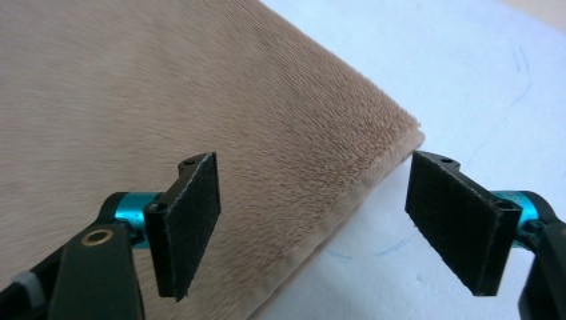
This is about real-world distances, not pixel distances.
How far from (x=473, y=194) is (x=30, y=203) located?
16.7 centimetres

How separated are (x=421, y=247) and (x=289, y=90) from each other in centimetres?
9.8

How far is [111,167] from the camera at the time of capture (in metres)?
0.137

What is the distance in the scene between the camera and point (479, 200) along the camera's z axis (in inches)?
2.75

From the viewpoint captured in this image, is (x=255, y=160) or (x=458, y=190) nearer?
(x=458, y=190)

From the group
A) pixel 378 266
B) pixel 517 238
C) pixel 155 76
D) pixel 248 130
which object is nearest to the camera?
pixel 517 238

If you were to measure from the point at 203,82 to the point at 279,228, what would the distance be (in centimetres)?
9.9

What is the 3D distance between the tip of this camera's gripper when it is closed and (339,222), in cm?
2.2

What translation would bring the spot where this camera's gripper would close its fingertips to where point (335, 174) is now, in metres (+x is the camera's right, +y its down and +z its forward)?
(0.013, -0.001, 0.008)

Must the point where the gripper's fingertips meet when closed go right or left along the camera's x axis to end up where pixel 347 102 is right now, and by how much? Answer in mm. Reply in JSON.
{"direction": "right", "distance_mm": 23}

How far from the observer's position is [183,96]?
16.1cm

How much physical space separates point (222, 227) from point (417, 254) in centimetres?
8.4

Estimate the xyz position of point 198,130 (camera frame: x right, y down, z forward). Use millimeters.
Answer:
(-43, -15, 147)

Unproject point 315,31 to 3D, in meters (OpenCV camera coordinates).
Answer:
(0.021, -0.080, 0.180)

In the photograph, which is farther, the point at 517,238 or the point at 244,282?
the point at 244,282

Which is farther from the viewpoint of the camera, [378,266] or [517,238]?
[378,266]

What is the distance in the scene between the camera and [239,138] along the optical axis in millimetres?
141

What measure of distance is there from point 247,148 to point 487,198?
3.75 inches

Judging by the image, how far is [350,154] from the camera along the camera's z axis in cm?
12.5

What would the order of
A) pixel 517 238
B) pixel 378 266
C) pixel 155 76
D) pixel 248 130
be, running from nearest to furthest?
pixel 517 238 < pixel 378 266 < pixel 248 130 < pixel 155 76

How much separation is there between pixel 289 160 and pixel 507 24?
16.9cm

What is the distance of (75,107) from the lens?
16.1 centimetres

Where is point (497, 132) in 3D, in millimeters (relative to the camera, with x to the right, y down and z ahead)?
(110, -14, 148)

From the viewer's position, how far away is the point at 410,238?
12.8cm

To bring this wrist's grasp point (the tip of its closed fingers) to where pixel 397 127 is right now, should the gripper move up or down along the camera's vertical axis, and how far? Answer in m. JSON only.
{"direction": "up", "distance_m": 0.021}

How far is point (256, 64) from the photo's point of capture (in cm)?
16.3

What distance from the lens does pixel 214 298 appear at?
0.319 feet
